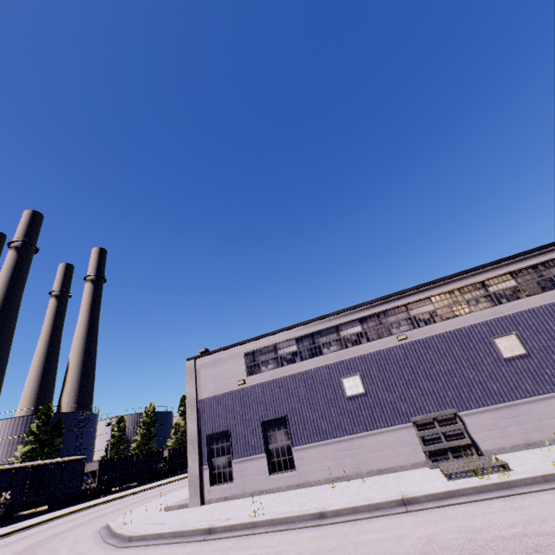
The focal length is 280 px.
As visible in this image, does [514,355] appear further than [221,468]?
No

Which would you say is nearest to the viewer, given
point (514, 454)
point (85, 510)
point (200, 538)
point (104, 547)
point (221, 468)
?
point (200, 538)

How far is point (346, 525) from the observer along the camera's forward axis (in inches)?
319

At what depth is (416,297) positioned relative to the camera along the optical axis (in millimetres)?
15047

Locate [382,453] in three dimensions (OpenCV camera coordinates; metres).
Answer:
(4.85, 8.12, 12.77)

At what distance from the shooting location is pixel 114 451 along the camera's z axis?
5319 cm

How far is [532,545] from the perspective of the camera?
507 cm

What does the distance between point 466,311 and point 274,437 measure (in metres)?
11.9

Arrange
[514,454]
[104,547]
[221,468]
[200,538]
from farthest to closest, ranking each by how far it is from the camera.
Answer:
[221,468], [104,547], [514,454], [200,538]

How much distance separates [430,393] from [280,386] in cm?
755

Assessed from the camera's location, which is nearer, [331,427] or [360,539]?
[360,539]

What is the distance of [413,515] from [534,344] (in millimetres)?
9712

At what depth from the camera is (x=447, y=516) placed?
7191mm

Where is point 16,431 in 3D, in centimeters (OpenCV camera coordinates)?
(-4293, 2527, 4556)

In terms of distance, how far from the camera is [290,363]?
16.2 meters

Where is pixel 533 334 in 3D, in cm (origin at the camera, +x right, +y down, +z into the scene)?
(1162, 257, 1258)

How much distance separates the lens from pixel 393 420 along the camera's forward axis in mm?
13164

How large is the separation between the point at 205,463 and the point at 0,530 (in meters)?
24.4

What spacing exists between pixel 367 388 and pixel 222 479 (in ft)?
30.2

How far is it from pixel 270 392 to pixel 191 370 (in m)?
5.70

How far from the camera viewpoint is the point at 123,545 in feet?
36.2

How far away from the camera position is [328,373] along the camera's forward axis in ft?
49.5

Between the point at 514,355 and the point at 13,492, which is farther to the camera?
the point at 13,492
